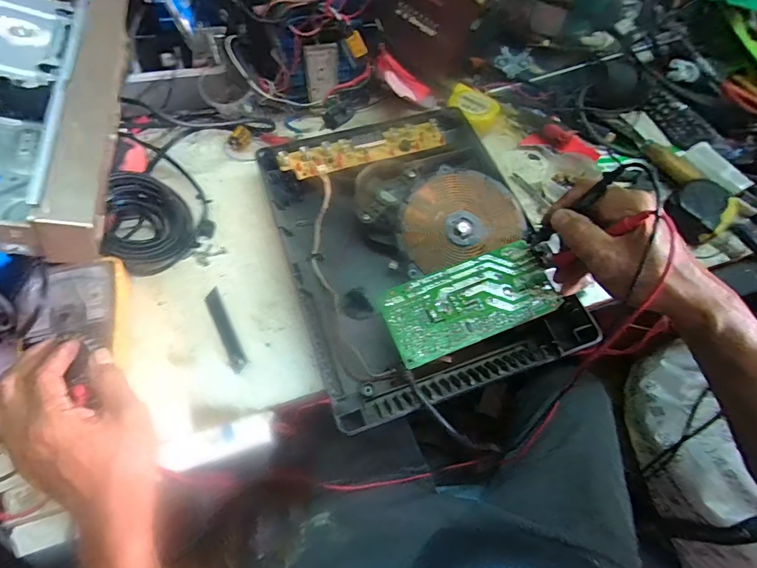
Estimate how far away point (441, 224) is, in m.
0.426
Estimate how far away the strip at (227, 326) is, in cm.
43.4
